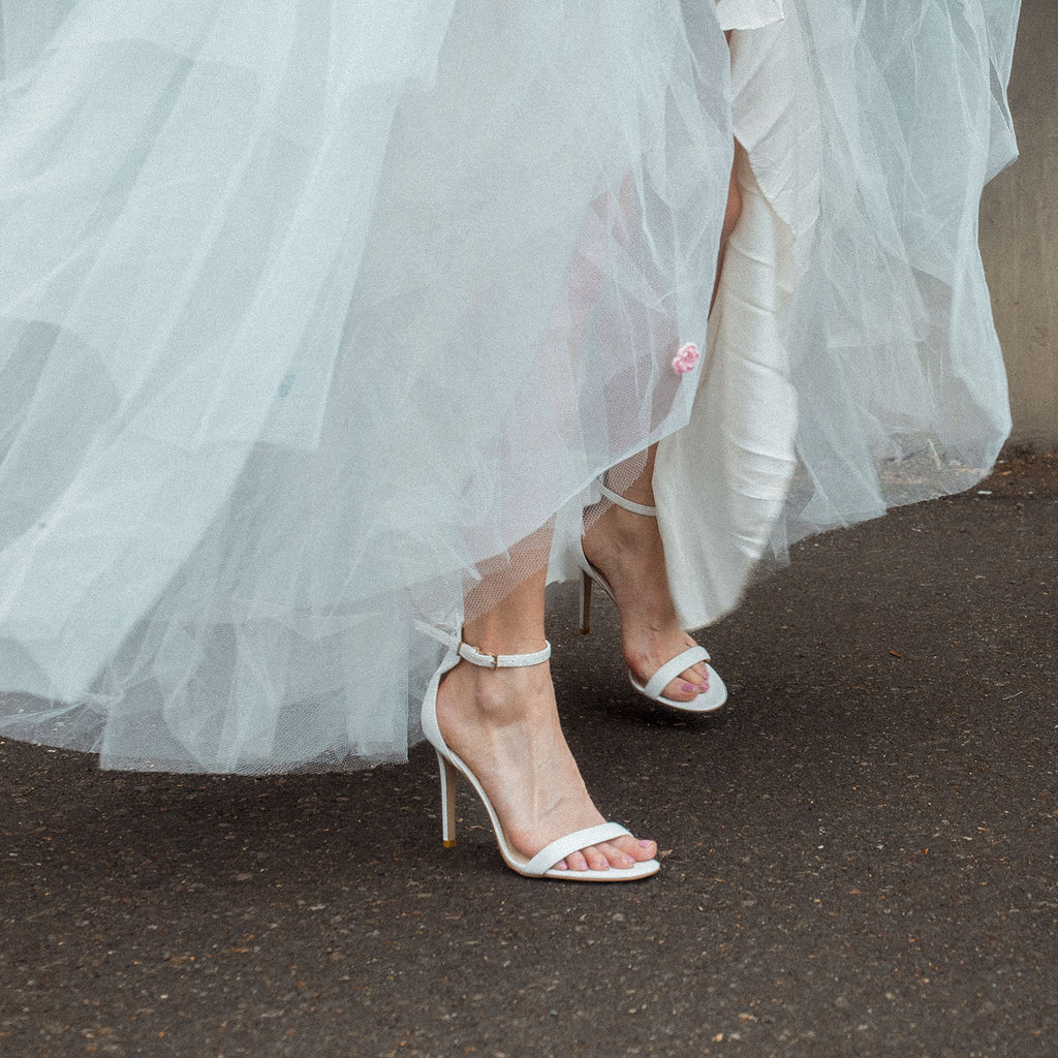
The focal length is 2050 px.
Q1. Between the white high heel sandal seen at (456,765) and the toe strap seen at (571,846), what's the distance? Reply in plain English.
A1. That's roughly 0.4 feet.

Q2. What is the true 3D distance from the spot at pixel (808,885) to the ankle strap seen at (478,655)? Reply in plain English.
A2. About 1.0 feet.

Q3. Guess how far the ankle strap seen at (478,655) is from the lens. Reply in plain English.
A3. Somewhere near 5.0 feet.

